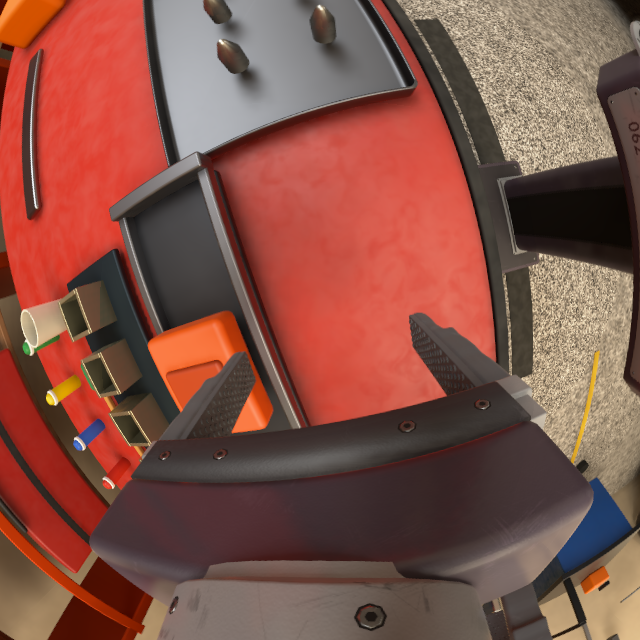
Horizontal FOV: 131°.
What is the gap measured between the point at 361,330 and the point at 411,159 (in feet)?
0.637

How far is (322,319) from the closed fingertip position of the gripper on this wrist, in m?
0.126

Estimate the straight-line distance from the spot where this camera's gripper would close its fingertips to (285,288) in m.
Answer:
0.136

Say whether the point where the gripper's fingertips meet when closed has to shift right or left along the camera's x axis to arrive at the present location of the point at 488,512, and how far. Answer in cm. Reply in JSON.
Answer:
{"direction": "right", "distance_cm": 2.2}

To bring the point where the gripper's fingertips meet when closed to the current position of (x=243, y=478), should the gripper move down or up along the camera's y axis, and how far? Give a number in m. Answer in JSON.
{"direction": "down", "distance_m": 0.018}

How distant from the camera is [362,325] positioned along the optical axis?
30.6 centimetres

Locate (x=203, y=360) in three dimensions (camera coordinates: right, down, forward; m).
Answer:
(-0.106, 0.037, 0.238)

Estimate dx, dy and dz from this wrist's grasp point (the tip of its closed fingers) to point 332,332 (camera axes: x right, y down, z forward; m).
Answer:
(0.008, -0.006, 0.128)

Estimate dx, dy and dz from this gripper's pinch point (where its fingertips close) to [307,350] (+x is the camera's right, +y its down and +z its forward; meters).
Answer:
(-0.021, 0.015, 0.137)

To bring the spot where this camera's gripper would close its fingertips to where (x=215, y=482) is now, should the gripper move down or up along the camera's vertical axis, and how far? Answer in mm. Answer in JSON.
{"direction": "down", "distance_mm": 20}

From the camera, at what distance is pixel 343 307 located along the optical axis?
11.90 inches

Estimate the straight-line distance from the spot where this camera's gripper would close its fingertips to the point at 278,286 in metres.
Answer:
0.140

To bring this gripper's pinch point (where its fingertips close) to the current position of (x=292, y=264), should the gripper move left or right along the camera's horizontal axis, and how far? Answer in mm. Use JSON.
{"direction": "left", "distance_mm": 35}

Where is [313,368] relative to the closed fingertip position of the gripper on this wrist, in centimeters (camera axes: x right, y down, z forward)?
(-1.4, 3.7, 14.3)

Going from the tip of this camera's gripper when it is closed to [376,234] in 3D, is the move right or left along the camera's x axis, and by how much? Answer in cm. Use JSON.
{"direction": "right", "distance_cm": 5.2}

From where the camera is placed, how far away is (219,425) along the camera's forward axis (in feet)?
0.413

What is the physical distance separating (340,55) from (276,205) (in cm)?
19.5

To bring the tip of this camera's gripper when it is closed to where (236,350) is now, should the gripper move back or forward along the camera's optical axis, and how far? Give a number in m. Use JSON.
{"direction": "forward", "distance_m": 0.059}

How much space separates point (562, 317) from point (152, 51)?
5.818 ft

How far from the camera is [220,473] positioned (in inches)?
2.38
